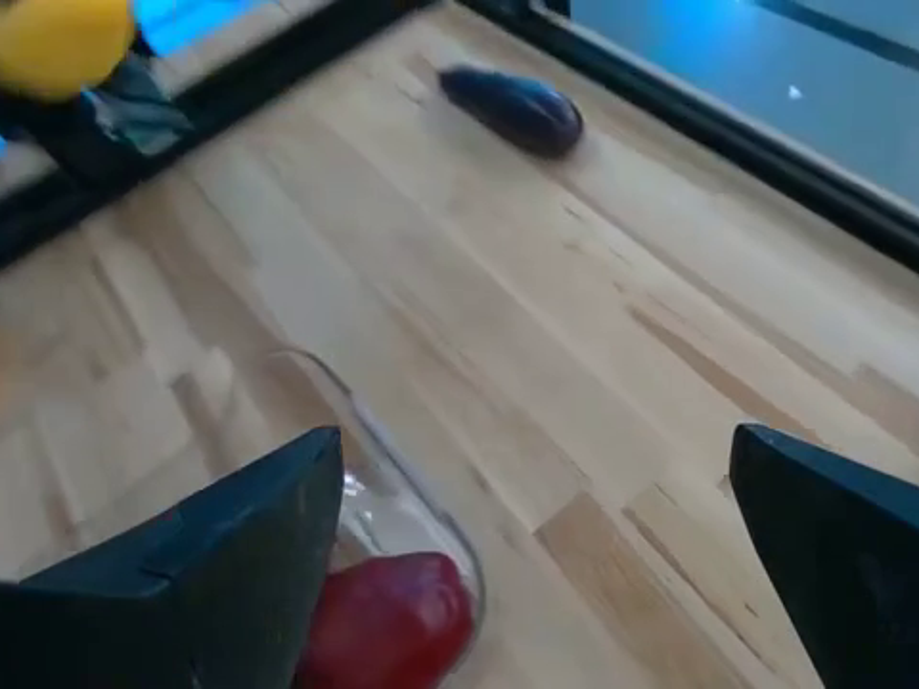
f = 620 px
Tell me how wide the eggplant at column 531, row 115 is. A rough figure will do. Reply in plain English.
About 5cm, judging by the image.
Which has the larger depth value, the eggplant at column 531, row 115 or the dark red fruit at column 391, row 630? Reply in plain English.
The eggplant.
How much distance separates the camera from the yellow lemon at column 46, row 46? A rough figure will do. Reply in plain English.
Its depth is about 25cm.
Using depth, how far is the dark red fruit at column 391, row 630 from the eggplant at column 531, row 115? A rough figure will do. Reply in plain English.
My estimate is 36cm.
